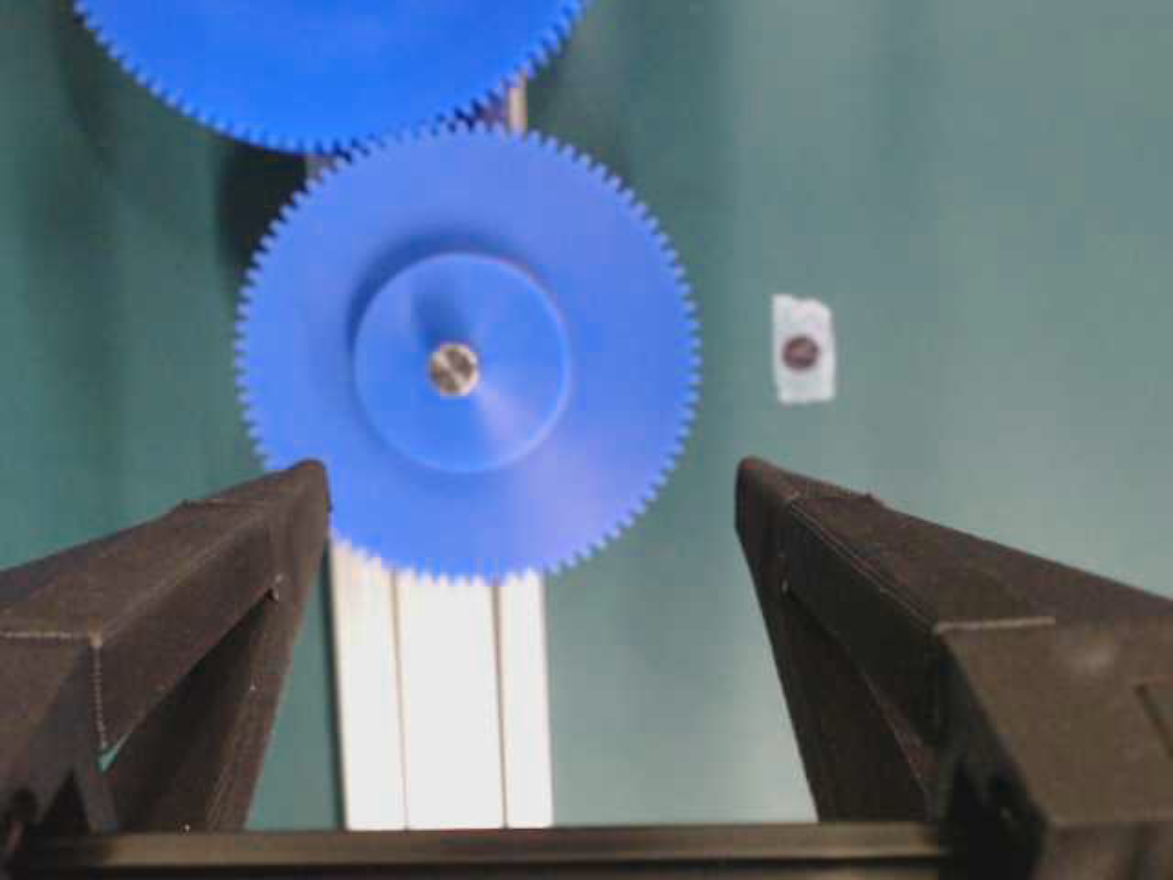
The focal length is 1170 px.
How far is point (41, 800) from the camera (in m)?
0.090
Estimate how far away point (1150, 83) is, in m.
0.346
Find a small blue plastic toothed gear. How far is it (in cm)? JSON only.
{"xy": [468, 349], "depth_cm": 28.0}
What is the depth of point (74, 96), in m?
0.356
